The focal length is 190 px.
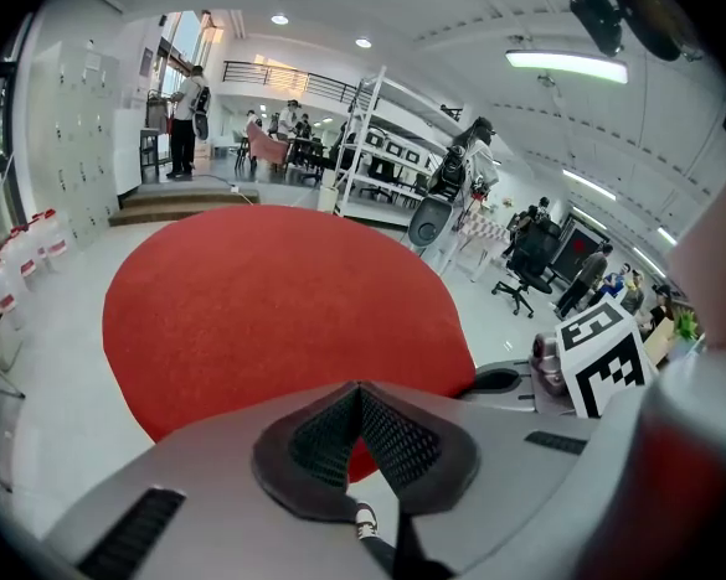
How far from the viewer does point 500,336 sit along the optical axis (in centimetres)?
146.5

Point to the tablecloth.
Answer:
(276,295)

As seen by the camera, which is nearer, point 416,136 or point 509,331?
point 509,331

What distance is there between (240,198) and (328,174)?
3.829 feet

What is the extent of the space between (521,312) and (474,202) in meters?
1.56

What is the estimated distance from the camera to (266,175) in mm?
2594

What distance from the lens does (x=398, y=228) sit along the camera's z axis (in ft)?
9.76

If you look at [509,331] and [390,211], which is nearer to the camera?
[509,331]

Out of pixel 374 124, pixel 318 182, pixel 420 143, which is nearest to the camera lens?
pixel 374 124

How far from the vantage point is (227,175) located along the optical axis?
2201 millimetres

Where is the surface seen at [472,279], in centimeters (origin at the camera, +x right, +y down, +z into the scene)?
(139.3, -14.0, 219.9)

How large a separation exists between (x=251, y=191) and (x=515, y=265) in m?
3.46

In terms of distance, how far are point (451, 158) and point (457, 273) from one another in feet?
4.73

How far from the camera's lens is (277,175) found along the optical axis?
2.74 m

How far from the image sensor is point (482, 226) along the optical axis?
1.56m

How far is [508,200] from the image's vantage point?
1.58 m

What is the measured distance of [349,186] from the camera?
2.09 meters

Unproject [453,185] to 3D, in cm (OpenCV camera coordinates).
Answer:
(73.0, -84.6, 131.9)
